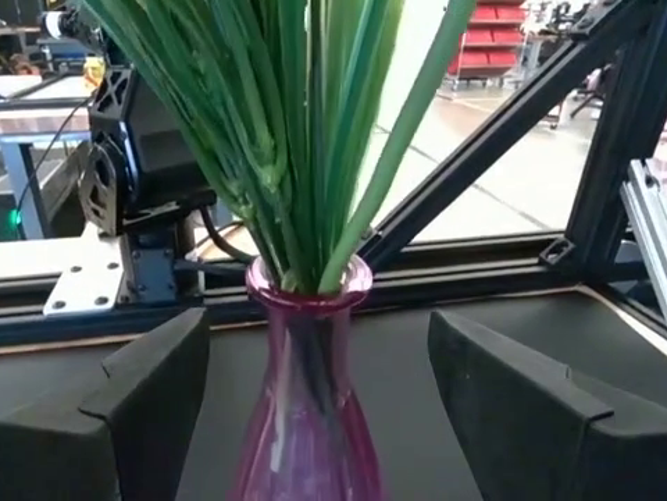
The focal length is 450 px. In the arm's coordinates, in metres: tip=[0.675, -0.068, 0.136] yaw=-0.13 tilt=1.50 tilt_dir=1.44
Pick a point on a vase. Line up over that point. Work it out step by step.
Vase: at (331, 444)
Where the gripper would land: (324, 413)
Gap right in the image ≈ 0.002 m
Gap up in the image ≈ 0.001 m
Image right, in the arm's axes = (cos(yaw), sin(yaw)) = (cos(-0.13), sin(-0.13)) = (0.992, -0.130)
Image up, in the arm's axes = (-sin(yaw), cos(yaw)) = (0.130, 0.992)
Move = gap right * image right + gap up * image up = 0.002 * (0.992, -0.130) + 0.001 * (0.130, 0.992) = (0.002, 0.001) m
Goal = tip + move = (0.675, -0.068) + (0.002, 0.001) = (0.677, -0.067) m
Distance to move = sqrt(0.002^2 + 0.001^2) = 0.002 m
Lined up before the move (within 0.02 m)? 0.002 < 0.02, so yes
